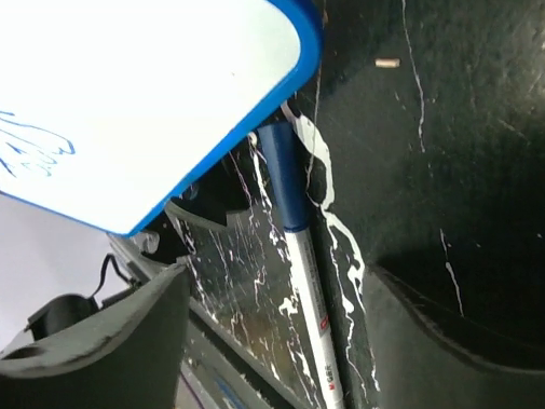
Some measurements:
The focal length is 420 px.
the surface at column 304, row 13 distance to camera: 10 centimetres
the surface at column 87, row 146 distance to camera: 21 centimetres
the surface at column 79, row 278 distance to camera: 86 centimetres
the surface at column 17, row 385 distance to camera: 5 centimetres
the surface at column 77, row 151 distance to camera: 22 centimetres
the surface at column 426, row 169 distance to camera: 12 centimetres
